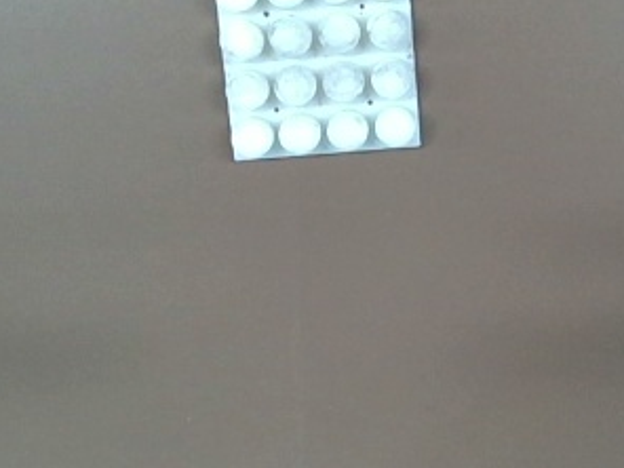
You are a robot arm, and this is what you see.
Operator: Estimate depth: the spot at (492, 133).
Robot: 21.5 inches from the camera.
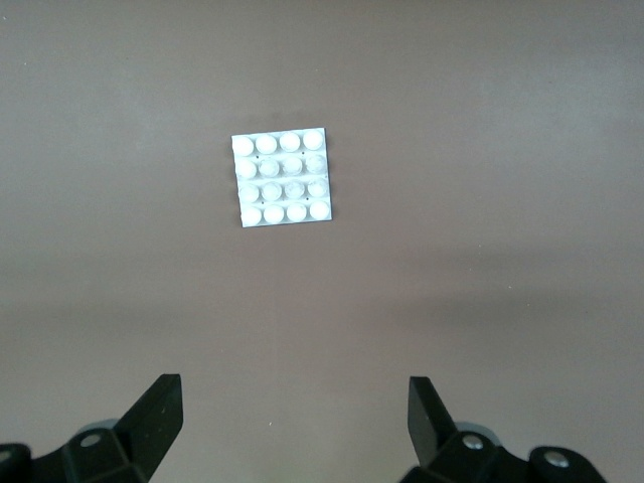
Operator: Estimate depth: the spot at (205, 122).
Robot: 21.1 inches from the camera.
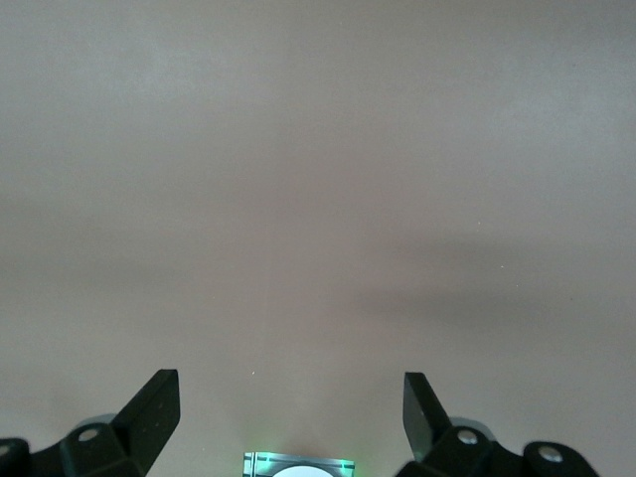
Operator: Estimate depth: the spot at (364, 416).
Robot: 25.5 inches from the camera.
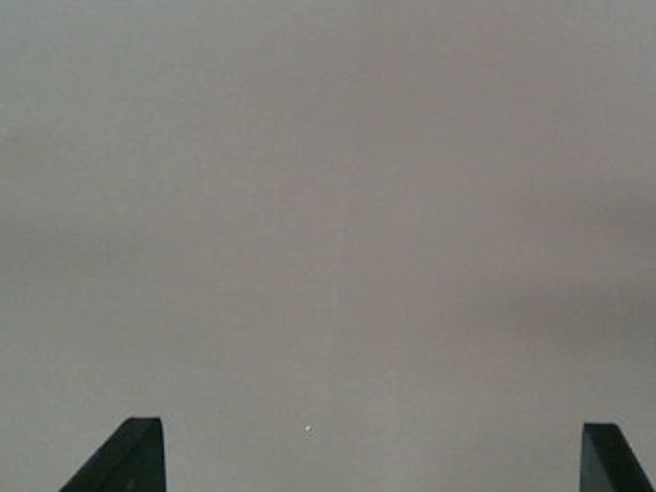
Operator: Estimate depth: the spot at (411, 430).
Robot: 25.5 inches from the camera.
